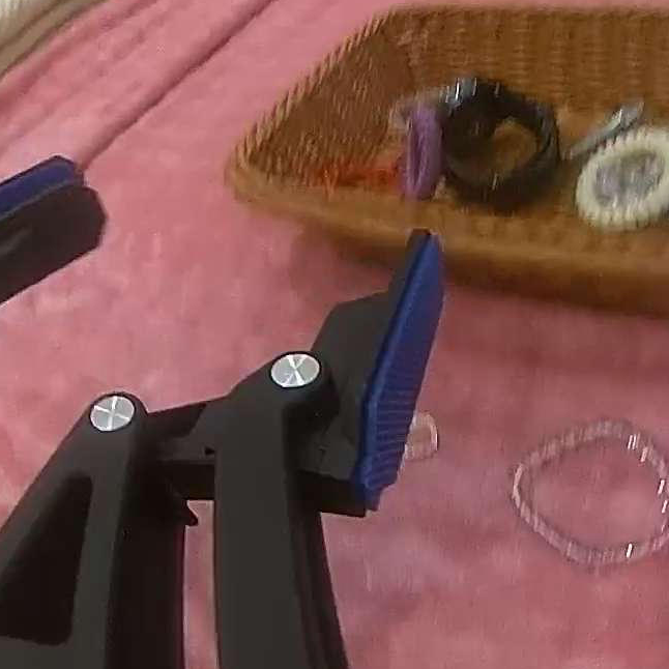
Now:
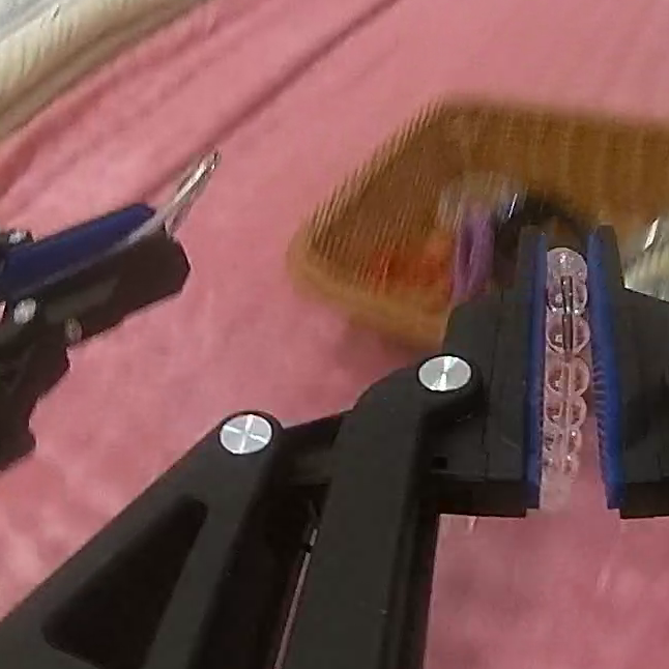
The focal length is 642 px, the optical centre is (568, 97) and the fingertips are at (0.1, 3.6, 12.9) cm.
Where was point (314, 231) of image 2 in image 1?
[251, 145]
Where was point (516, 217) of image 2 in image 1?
[466, 104]
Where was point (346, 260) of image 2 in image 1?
[292, 175]
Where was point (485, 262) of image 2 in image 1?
[433, 156]
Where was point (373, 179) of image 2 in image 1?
[317, 90]
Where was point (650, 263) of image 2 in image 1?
[616, 145]
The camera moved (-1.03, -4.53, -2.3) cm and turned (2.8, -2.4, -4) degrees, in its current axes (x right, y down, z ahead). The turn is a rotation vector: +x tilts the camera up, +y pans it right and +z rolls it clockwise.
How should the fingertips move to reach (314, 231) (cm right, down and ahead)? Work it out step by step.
Same point in image 1: (251, 145)
Lens distortion: too large to triangulate
Depth by eye: about 31.9 cm
Right of the camera: about -13.6 cm
Down from the camera: about 7.2 cm
From the fingertips = (right, down, depth) - fingertips = (-13.6, 7.2, 31.9) - (0.1, 3.6, 12.9) = (-13.7, 3.6, 19.0) cm
If I closed now, would that point be between the fingertips? no
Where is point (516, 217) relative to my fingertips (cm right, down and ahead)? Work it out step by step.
Same point in image 1: (466, 104)
Lens distortion: small
With the camera's turn undone = (466, 104) rotated by (-2.8, 2.4, 4) degrees = (492, 129)
Shift in y = 129 - 217 = -88 px
Pixels from centre = 129 - 97 = 32 px
Depth = (focal length * move down - pixels from centre * move ahead) / shift = (642 * (-4.53) - 32 * (-2.3)) / (-88) = (-2908.26 - (-73.6)) / (-88) = -2834.66 / (-88) = 32.2 cm
Right of the camera: about -2.7 cm
Down from the camera: about 6.2 cm
From the fingertips = (right, down, depth) - fingertips = (-2.7, 6.2, 32.2) - (0.1, 3.6, 12.9) = (-2.8, 2.6, 19.3) cm
If I closed now, would that point be between the fingertips? no
